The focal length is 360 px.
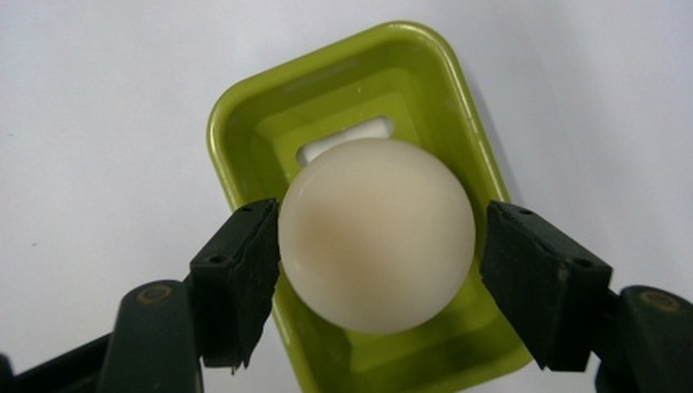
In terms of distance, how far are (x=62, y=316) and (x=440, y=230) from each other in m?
0.178

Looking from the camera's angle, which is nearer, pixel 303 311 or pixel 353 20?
pixel 303 311

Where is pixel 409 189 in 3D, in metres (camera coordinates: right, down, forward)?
(0.020, -0.002, 0.113)

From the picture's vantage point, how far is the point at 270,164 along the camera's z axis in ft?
0.488

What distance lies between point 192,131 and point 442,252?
12.0 cm

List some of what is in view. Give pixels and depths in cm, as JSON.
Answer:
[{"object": "lime-green tray", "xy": [245, 105], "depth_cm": 13.1}, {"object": "cream-coloured ball", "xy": [376, 238], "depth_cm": 11.3}]

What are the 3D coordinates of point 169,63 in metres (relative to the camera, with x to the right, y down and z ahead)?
(-0.080, -0.060, 0.160)

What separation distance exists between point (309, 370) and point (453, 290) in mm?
59

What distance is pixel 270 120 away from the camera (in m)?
0.145

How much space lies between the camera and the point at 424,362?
0.445ft

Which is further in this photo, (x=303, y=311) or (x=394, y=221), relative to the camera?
(x=303, y=311)

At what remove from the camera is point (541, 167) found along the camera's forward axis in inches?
6.07

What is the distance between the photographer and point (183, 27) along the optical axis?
159mm

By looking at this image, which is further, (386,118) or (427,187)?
(386,118)

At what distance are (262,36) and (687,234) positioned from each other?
0.669 ft

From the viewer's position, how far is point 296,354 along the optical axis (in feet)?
0.414

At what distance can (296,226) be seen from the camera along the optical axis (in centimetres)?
11.7

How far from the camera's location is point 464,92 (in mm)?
124
